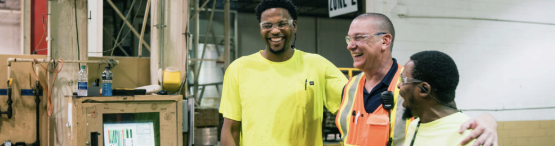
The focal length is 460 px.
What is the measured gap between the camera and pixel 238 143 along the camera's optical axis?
223 cm

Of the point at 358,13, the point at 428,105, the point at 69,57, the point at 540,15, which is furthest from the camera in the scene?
the point at 358,13

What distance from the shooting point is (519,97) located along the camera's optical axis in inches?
266

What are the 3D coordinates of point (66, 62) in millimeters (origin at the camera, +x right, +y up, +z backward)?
(-1970, 100, -4195)

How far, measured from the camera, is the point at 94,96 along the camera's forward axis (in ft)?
11.1

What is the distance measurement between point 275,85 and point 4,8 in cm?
1521

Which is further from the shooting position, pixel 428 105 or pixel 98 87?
pixel 98 87

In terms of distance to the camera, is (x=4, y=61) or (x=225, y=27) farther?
(x=225, y=27)

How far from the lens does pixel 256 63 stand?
2240 millimetres

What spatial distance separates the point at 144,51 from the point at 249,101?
36.0 feet

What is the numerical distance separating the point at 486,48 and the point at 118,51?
340 inches

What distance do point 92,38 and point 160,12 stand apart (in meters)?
3.23

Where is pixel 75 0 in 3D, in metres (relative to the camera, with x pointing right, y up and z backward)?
(-1.97, 0.71, -4.39)

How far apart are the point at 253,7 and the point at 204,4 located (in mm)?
8354

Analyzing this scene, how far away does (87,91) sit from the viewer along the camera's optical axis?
11.3 feet

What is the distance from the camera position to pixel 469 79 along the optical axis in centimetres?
644

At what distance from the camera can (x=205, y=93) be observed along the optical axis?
48.4 feet

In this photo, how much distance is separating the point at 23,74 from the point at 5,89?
9.7 inches

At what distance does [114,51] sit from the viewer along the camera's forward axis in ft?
37.1

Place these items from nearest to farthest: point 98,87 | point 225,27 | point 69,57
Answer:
1. point 98,87
2. point 69,57
3. point 225,27

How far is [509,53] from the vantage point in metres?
6.68

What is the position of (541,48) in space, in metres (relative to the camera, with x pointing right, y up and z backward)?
(3.84, 0.36, -6.87)

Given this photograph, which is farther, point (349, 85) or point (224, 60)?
point (224, 60)
